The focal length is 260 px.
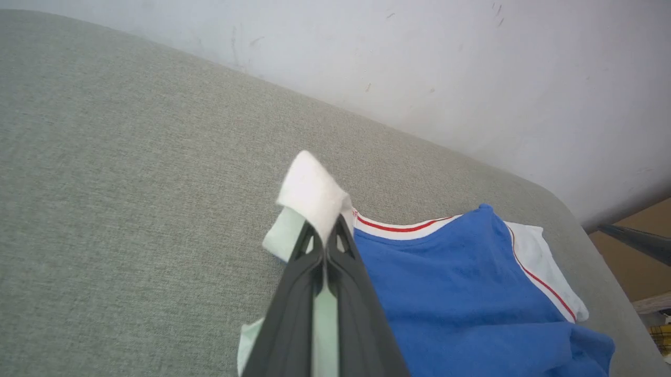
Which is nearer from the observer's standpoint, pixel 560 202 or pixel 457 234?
pixel 457 234

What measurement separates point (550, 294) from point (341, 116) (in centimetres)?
36.2

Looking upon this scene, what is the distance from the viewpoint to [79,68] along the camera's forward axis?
0.825 ft

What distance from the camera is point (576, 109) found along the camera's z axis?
55.8 cm

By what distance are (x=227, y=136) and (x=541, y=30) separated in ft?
1.841

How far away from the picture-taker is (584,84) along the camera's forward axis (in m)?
0.511

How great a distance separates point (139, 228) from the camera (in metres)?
0.182

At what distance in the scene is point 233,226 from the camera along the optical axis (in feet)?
0.684

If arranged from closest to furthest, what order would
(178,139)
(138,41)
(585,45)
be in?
1. (178,139)
2. (138,41)
3. (585,45)

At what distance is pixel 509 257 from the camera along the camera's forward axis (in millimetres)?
312

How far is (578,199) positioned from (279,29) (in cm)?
102.2

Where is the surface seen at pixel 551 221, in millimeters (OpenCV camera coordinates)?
(392, 39, 454)

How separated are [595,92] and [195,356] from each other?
2.680 feet

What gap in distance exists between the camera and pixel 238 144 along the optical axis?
264 mm

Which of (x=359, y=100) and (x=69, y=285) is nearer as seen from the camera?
(x=69, y=285)

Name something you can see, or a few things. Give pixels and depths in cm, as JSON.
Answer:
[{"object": "white wall", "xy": [471, 63], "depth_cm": 48.6}]

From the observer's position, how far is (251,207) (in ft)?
0.737

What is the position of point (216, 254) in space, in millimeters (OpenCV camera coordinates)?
(-89, 40, 191)
